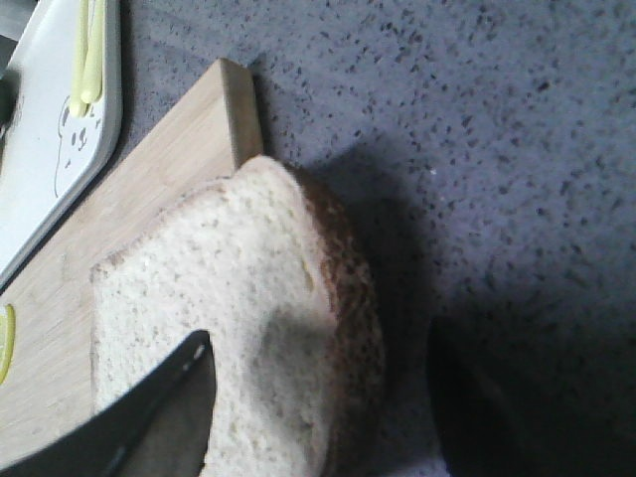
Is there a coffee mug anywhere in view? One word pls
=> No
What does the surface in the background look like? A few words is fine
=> Dark grey speckled countertop
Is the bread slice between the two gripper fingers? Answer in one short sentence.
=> Yes, the edge of the slice is between the fingers.
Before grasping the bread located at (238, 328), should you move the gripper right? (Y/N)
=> N
